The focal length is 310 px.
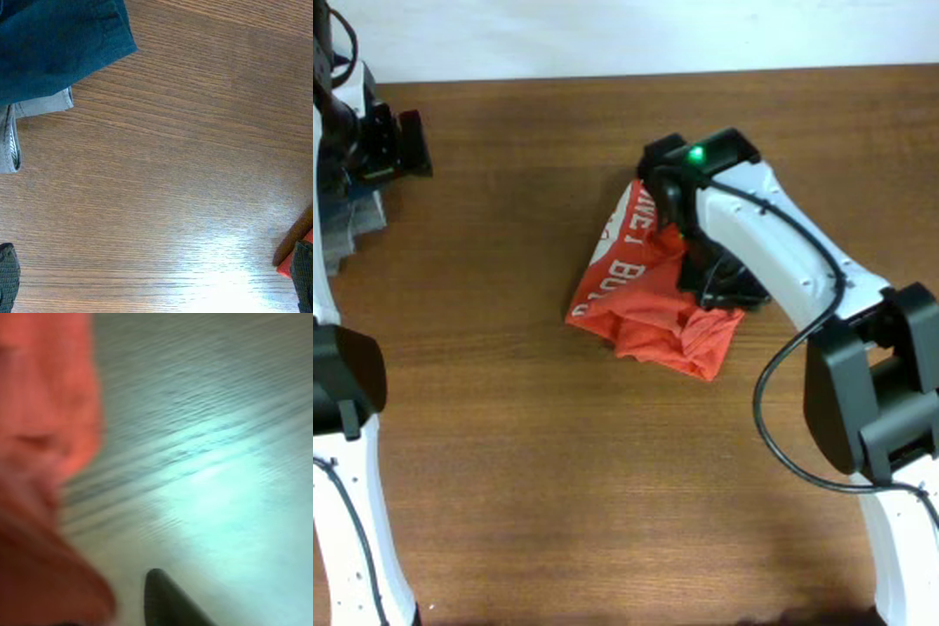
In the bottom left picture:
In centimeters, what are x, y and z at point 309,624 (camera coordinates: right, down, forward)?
(14.2, 14.7, 31.8)

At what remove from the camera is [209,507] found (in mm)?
195

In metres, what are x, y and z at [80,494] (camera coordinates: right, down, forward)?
(-0.038, 0.012, 0.150)

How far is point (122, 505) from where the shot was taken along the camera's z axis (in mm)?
164

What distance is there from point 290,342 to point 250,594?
0.182m

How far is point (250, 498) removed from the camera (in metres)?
0.208

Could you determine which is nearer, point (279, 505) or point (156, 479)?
point (156, 479)

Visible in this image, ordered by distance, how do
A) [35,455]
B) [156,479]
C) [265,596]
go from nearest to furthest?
1. [35,455]
2. [156,479]
3. [265,596]

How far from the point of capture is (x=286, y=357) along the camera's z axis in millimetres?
176

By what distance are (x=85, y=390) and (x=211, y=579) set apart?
0.161 meters

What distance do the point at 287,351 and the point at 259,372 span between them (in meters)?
0.019

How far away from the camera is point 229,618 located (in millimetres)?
254

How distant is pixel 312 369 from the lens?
18.9 centimetres

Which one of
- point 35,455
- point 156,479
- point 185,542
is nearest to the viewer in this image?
point 35,455

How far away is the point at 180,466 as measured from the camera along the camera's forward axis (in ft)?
0.564

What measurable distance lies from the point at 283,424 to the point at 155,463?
8.4 centimetres

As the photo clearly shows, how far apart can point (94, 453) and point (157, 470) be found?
0.037m

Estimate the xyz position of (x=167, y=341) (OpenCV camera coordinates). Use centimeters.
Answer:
(0.5, -5.8, 14.1)

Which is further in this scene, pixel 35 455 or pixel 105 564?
pixel 105 564

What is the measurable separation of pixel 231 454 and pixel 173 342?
7.4cm

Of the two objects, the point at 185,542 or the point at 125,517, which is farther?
the point at 185,542

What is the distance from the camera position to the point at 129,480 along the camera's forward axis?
16.0 centimetres

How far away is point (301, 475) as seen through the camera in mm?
222
